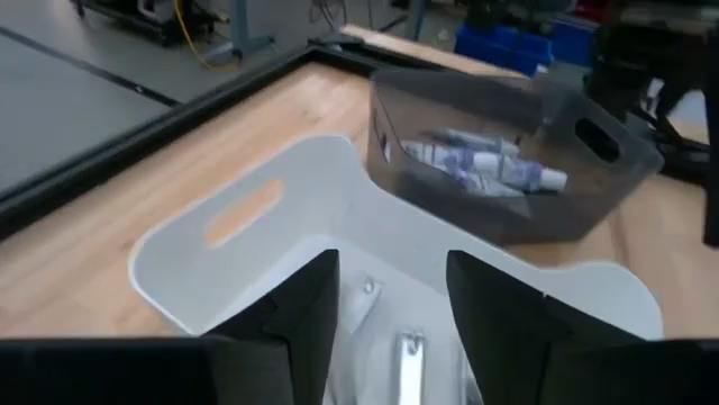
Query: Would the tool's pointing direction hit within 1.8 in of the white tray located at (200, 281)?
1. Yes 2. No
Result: 2.
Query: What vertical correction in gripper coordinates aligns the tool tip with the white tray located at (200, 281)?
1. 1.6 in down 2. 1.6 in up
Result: 1.
